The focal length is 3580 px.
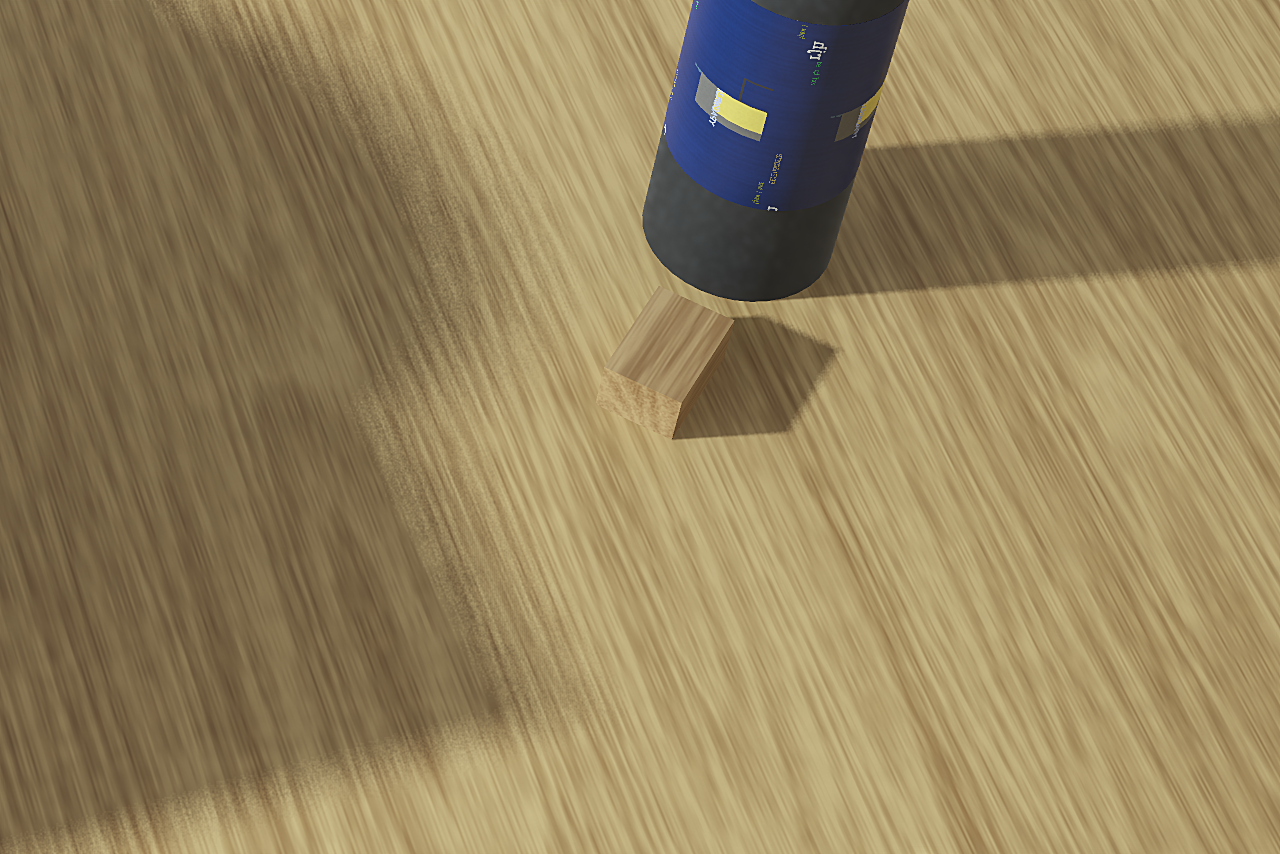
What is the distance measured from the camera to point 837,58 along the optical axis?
3.317ft

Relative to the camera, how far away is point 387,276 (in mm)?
1068

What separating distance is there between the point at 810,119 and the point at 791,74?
1.9 centimetres

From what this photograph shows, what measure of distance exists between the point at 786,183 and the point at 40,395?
0.735 feet

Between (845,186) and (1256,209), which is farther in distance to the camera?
(1256,209)

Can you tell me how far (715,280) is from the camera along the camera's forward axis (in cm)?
108.1

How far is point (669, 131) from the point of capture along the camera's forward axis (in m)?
1.064

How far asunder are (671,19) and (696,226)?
0.118 m

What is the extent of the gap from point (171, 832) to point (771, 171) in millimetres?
267

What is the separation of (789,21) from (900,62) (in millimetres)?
173

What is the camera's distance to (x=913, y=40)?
1176mm

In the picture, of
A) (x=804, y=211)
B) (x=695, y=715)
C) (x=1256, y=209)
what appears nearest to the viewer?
(x=695, y=715)

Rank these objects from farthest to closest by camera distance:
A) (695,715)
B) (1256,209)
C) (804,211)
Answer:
(1256,209), (804,211), (695,715)

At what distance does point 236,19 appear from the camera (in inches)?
44.43

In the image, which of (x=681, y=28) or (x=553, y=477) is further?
(x=681, y=28)

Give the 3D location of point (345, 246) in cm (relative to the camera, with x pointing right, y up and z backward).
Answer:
(-8.8, 5.4, -107.3)

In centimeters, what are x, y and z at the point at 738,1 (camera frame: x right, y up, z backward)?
(2.8, 11.9, -100.5)

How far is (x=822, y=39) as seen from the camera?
1.004m

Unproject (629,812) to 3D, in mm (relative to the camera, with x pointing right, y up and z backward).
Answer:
(-3, -103, -956)

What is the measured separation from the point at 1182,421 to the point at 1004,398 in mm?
55

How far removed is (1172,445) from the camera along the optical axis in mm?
1077

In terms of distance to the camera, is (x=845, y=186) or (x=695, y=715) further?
(x=845, y=186)

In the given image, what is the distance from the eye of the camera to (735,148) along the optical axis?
3.413ft
